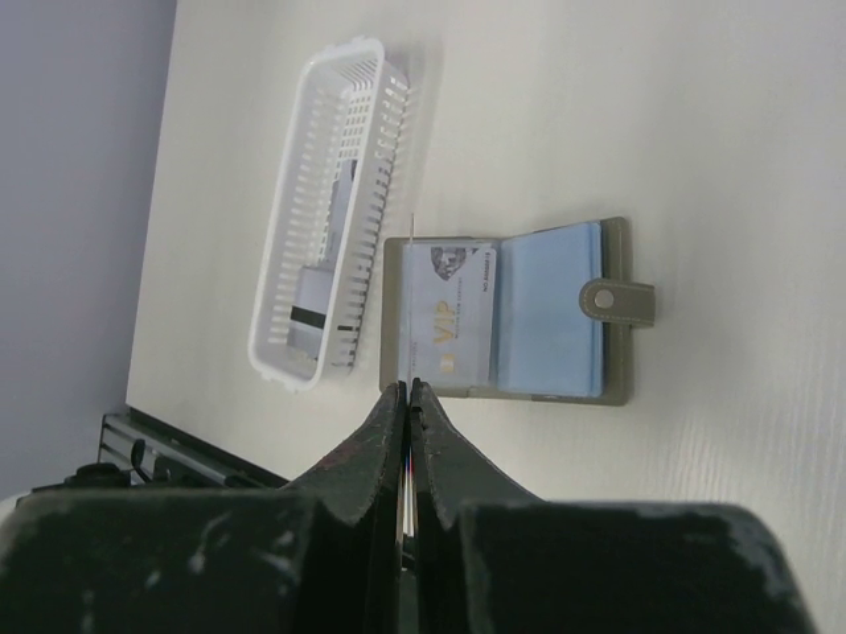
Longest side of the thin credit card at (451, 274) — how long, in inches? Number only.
3.7
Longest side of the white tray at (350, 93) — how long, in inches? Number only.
10.8
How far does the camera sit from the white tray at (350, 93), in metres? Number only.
0.455
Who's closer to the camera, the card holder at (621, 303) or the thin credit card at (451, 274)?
card holder
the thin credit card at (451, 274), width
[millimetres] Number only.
58
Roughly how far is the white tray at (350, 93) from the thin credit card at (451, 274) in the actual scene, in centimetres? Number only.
22.6
